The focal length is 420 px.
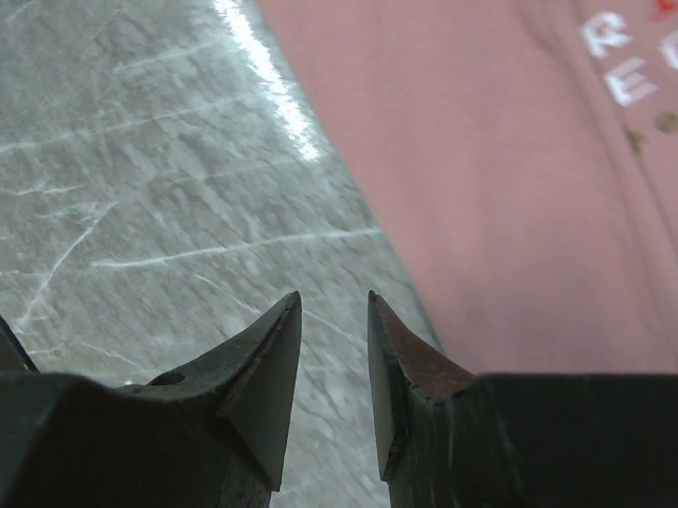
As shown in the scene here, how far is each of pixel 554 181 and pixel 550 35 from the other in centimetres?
5.8

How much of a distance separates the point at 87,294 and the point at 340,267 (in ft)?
0.583

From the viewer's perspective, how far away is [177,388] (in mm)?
66

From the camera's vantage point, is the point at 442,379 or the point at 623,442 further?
the point at 442,379

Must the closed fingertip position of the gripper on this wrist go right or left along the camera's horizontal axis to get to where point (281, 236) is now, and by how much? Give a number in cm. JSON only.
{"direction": "left", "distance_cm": 2.9}

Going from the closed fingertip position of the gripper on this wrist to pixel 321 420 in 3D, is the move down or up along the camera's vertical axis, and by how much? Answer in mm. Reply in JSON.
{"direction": "down", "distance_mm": 80}

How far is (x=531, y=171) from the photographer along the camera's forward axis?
0.582ft

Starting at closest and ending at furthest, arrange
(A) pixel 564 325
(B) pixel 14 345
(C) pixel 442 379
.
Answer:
(C) pixel 442 379, (A) pixel 564 325, (B) pixel 14 345

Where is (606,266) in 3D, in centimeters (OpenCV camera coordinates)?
(11.1, 0.6, 17.8)

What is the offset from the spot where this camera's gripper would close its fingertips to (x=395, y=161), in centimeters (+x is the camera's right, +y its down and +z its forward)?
(2.8, -6.0, 4.3)

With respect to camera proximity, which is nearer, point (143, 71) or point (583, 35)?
point (583, 35)

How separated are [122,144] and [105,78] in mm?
36

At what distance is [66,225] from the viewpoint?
26.2 cm

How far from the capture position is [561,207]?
17.7cm

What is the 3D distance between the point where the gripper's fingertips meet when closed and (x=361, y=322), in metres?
0.073

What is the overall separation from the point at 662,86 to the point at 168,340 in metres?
0.280

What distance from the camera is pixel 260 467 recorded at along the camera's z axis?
0.087m

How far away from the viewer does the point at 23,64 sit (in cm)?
24.2

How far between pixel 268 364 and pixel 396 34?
15.1 cm

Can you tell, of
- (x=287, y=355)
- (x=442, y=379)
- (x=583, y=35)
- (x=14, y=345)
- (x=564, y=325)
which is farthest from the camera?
(x=14, y=345)

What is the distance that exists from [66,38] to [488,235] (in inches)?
9.87

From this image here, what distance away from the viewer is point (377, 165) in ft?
0.637

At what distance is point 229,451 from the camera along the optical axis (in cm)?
6.7

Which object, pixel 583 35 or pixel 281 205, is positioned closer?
pixel 583 35

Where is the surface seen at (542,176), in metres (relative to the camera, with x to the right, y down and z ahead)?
(0.083, -0.032, 0.176)

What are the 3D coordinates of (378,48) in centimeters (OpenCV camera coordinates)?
(1.4, -9.0, 18.2)

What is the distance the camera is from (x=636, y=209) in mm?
169
